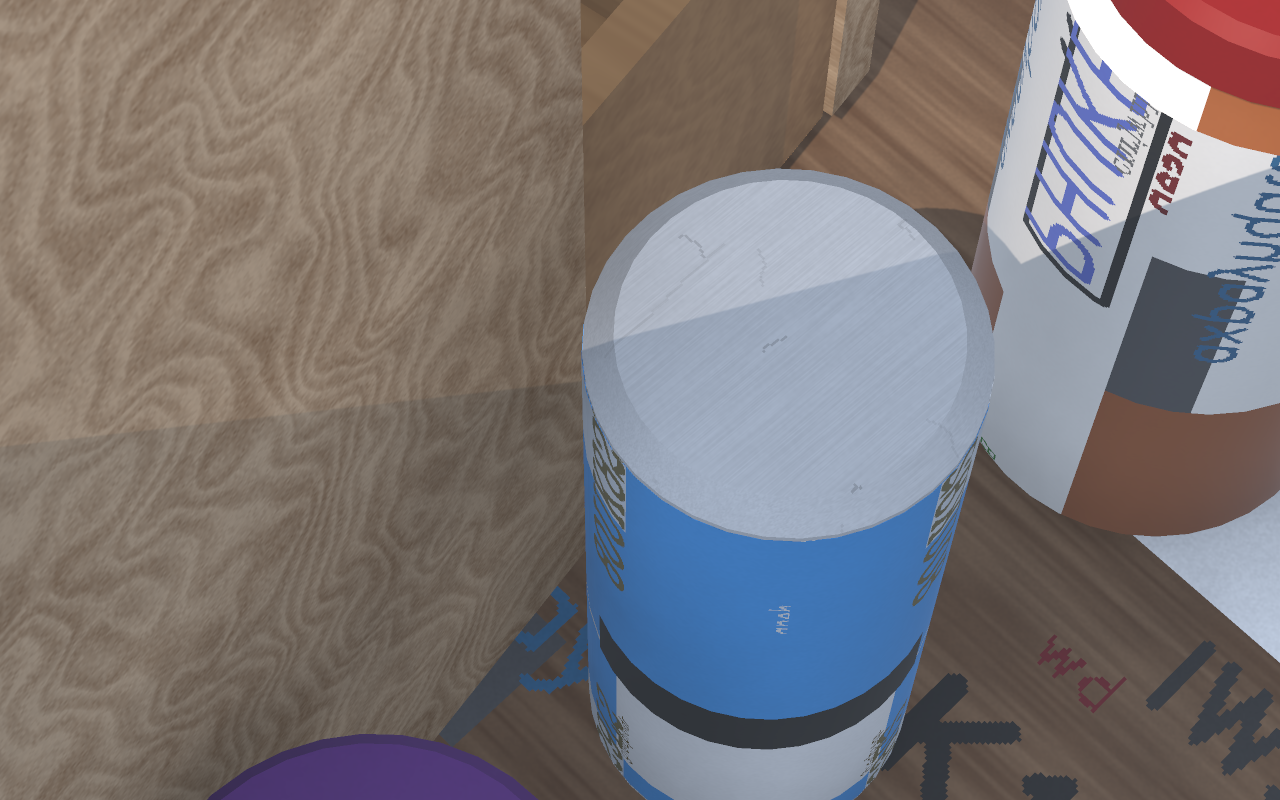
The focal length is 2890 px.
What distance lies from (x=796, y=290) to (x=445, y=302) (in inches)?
1.77

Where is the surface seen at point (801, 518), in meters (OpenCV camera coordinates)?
(0.020, 0.015, 0.358)

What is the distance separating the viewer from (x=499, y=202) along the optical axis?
1.190 ft

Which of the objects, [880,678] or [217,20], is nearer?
[217,20]

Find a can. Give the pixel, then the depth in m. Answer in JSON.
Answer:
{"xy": [772, 480], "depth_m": 0.358}

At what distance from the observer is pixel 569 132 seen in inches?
14.58

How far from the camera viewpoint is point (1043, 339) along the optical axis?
0.45 m

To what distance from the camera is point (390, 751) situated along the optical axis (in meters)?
0.38

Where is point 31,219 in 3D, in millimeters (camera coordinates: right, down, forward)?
(-55, -16, 260)

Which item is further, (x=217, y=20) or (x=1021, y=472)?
(x=1021, y=472)

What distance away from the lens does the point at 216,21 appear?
0.27 m

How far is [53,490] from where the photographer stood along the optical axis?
0.974 feet

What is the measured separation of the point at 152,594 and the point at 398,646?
10.1cm

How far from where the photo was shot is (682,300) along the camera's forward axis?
1.211 feet

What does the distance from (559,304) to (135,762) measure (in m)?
0.09

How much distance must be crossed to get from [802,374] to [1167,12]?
6.6 cm

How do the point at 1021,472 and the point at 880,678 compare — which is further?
the point at 1021,472

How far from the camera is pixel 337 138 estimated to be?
308 millimetres
